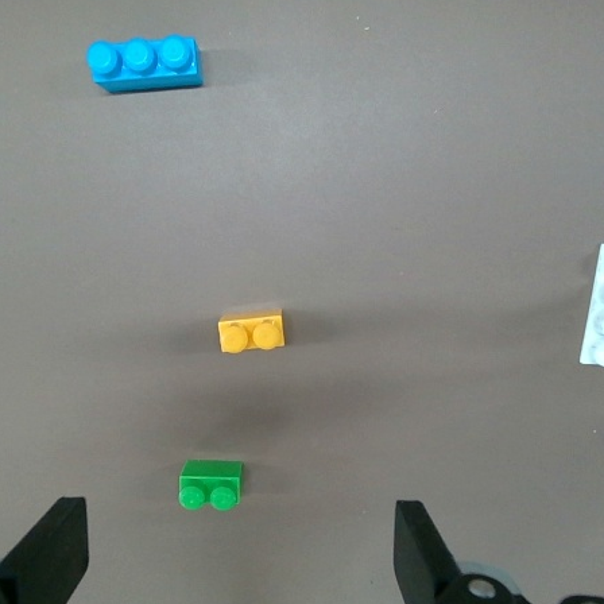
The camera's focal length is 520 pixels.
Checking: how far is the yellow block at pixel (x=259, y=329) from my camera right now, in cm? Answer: 50.8 centimeters
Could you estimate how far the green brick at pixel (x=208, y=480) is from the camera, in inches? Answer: 21.5 inches
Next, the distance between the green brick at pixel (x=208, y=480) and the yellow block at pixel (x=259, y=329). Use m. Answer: 0.172 meters
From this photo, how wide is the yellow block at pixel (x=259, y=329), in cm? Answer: 3.5 centimeters
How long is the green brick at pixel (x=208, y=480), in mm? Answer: 64 millimeters
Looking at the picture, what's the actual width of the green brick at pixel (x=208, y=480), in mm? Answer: 45 millimeters
